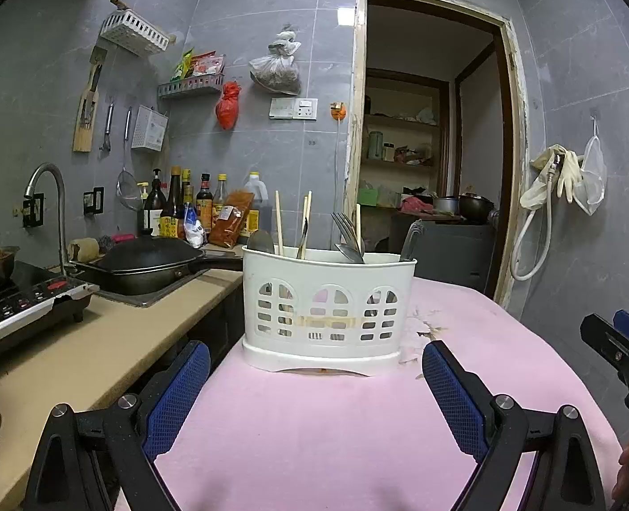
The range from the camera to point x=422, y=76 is 181.7 centimeters.
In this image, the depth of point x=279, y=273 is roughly 25.8 centimeters.
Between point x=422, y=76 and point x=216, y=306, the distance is 235.9 centimeters.
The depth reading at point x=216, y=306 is 49.8 centimeters.
